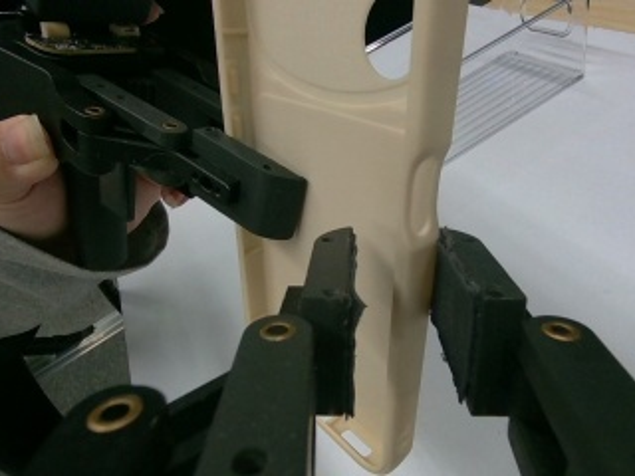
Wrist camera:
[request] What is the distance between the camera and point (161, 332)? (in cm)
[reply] About 32.2 cm.
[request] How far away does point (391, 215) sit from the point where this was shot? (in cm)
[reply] About 9.2 cm.
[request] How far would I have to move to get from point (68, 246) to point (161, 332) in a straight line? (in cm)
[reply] About 11.4 cm.
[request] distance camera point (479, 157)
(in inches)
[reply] About 12.7 in.
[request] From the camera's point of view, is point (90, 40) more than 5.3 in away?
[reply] Yes.
